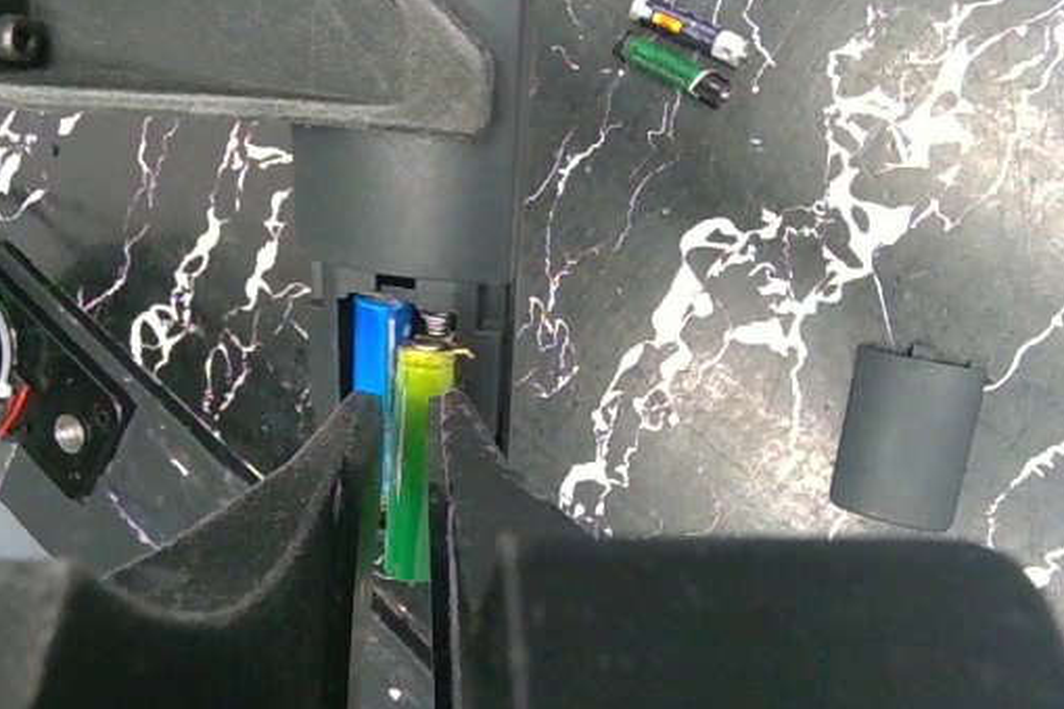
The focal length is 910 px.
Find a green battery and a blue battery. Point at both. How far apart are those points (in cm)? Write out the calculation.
Green battery: pixel (638, 49), depth ≈ 31.6 cm
Blue battery: pixel (381, 314), depth ≈ 15.2 cm
Gap across the image ≈ 12.0 cm
Depth gap = 31.6 - 15.2 = 16.4 cm
Straight-line distance = √(gap across the image² + depth gap²) = √(12.0² + 16.4²) = 20.3 cm
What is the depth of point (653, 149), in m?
0.326
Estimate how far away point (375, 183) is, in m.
0.143
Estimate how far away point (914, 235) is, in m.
0.292
